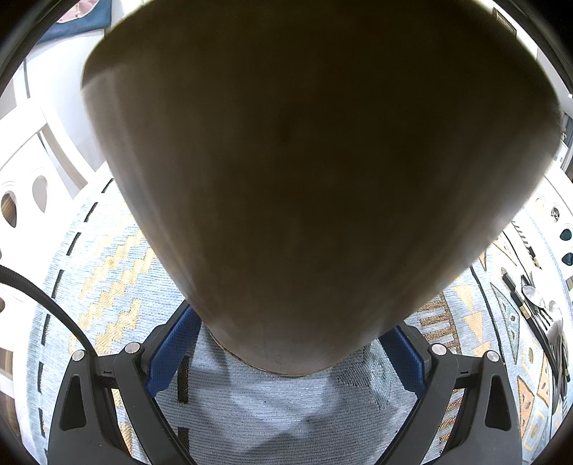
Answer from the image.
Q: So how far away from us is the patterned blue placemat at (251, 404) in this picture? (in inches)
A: 3.9 in.
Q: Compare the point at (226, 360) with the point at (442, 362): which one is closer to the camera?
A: The point at (442, 362).
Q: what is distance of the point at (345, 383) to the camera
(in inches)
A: 4.3 in.
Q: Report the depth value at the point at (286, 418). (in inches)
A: 3.7 in.
